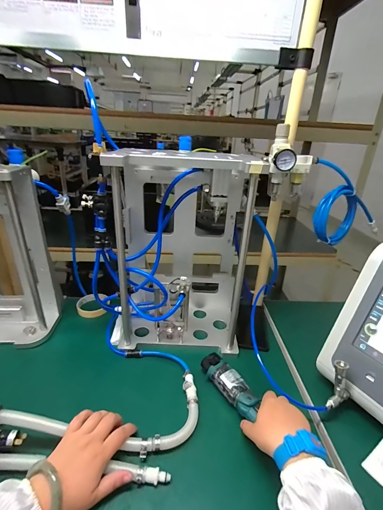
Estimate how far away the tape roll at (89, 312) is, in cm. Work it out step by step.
Opposite edges: (77, 311), (106, 311)
Actual span ~ 7.9 cm
Apparent span = 106 - 77 = 29 px
Focal length ~ 270 px
Depth = focal length * actual span / apparent span = 270 * 7.9 / 29 = 73.6 cm
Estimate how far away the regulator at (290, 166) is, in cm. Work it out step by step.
Opposite edges: (289, 124), (268, 194)
Actual span ~ 15.1 cm
Apparent span = sqrt((289 - 268)**2 + (194 - 124)**2) = 73 px
Depth = focal length * actual span / apparent span = 270 * 15.1 / 73 = 55.8 cm
